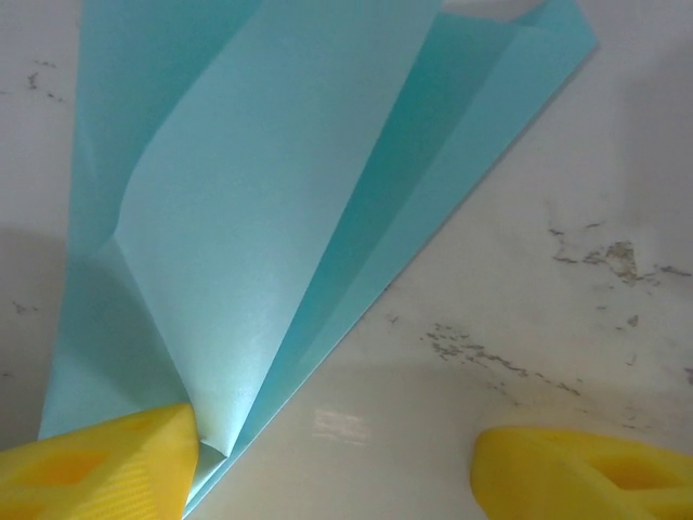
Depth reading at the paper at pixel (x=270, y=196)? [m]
Maybe 0.077 m.
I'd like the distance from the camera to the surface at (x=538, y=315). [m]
Looks like 0.079 m.
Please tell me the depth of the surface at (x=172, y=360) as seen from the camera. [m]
Somewhere near 0.087 m.
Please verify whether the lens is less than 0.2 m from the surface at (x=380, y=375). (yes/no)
Yes.
